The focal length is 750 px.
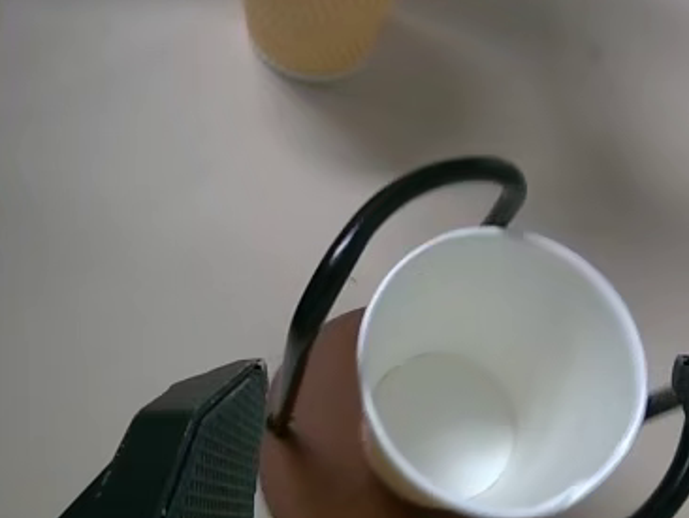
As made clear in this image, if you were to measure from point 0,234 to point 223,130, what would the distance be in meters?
0.091

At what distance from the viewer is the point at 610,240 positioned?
0.312 meters

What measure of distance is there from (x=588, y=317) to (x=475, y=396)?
0.085m

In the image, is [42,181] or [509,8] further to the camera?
[509,8]

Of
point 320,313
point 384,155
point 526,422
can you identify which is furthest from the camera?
point 384,155

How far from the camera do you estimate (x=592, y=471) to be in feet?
0.600

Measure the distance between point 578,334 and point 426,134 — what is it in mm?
138

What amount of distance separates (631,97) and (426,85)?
10.0cm

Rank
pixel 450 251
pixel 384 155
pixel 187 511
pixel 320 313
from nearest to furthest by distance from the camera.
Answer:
pixel 187 511 → pixel 320 313 → pixel 450 251 → pixel 384 155

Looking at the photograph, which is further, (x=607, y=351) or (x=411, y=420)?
(x=411, y=420)

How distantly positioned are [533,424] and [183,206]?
153mm

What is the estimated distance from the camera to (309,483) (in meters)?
0.247

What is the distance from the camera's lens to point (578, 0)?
0.361m

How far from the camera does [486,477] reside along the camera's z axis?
0.259m

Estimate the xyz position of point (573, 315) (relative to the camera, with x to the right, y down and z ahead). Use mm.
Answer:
(64, 16, 204)

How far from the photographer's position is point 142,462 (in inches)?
2.82

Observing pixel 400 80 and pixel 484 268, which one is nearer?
pixel 484 268

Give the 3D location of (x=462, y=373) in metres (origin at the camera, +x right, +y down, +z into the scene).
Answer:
(0.045, 0.043, 0.276)

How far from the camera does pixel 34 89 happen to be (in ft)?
0.973

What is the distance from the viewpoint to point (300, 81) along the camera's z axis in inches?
12.52

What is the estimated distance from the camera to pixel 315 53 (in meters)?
0.293

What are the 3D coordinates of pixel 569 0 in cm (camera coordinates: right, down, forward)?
(10.9, -12.5, 36.0)

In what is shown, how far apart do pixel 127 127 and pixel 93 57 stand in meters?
0.034
